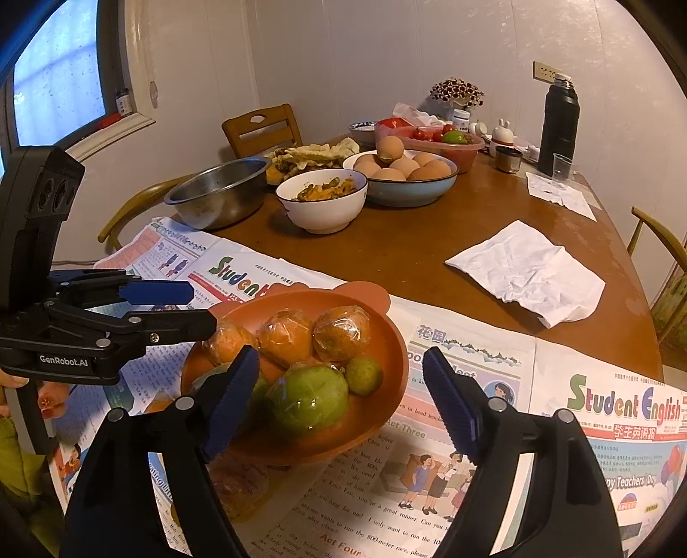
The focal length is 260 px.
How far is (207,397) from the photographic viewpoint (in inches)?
2.88

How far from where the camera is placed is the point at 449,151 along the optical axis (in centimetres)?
40.6

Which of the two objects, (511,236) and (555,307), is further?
(511,236)

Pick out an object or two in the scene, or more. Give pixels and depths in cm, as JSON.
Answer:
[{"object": "large green fruit", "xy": [307, 401], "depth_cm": 12.9}, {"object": "orange bowl", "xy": [387, 344], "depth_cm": 17.4}]

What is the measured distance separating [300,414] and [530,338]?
0.633 ft

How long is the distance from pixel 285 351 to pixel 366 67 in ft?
3.796

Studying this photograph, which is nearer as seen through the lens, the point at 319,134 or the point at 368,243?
the point at 368,243

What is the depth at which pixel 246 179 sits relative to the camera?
329mm

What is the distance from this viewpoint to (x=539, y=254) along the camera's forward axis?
10.07 inches

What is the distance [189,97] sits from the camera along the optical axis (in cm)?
79.8

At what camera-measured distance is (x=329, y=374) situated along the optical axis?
0.476 ft

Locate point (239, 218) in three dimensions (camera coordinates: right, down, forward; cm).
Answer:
(-15.5, -9.9, 37.4)

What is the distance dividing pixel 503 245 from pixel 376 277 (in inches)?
6.67

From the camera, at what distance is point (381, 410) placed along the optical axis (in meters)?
0.137

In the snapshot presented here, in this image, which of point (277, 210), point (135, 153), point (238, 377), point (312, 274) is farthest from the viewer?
point (135, 153)

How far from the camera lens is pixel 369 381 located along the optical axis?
0.152 metres

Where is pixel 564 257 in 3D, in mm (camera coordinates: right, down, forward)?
(289, -33, 247)

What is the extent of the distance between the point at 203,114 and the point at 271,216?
3.275 ft
